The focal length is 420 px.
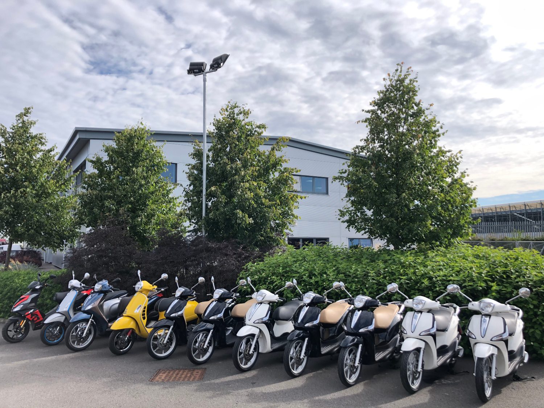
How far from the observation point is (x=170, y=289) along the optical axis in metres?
9.66

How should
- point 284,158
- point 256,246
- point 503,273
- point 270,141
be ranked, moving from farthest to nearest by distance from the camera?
1. point 270,141
2. point 284,158
3. point 256,246
4. point 503,273

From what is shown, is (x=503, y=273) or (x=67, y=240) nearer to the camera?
(x=503, y=273)

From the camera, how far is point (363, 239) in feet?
79.9

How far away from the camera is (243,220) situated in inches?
418

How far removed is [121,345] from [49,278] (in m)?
4.67

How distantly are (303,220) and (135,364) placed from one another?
1752 cm

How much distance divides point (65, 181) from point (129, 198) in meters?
3.98

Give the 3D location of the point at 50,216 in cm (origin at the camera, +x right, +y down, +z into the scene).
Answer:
(-728, 41, 1370)

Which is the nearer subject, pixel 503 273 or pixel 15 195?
pixel 503 273

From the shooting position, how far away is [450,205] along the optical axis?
934 centimetres

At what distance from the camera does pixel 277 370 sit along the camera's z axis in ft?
19.3

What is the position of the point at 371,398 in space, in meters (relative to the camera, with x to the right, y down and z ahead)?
(1.14, 2.21, 4.74)

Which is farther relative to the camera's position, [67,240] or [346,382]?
[67,240]

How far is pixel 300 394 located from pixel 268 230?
6630 mm

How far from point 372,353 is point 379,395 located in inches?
20.6

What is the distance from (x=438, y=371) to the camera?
5457 millimetres

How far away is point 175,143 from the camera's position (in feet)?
67.2

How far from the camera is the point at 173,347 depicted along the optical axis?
6785mm

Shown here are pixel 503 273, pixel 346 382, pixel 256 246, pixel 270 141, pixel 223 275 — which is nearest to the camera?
pixel 346 382

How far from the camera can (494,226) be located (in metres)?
43.1

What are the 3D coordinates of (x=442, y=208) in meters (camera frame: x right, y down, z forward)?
(3.82, 0.11, 9.32)

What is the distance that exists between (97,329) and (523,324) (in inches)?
271
